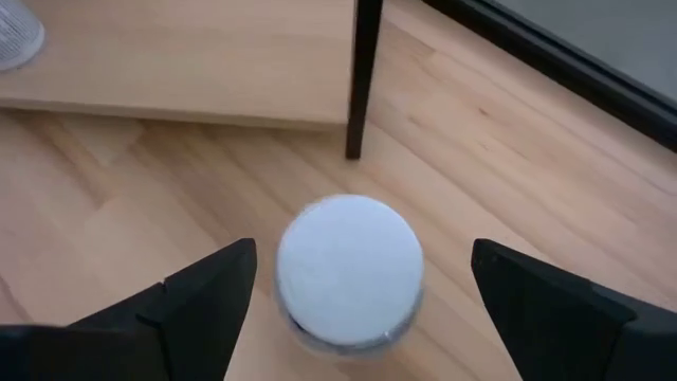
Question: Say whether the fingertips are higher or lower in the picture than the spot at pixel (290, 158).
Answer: lower

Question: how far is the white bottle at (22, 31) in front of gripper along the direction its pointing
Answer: roughly 15 centimeters

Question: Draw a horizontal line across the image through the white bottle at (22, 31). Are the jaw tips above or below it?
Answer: below

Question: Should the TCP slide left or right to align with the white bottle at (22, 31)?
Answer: left

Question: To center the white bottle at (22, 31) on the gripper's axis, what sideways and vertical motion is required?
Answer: left by 22 centimeters, up by 8 centimeters

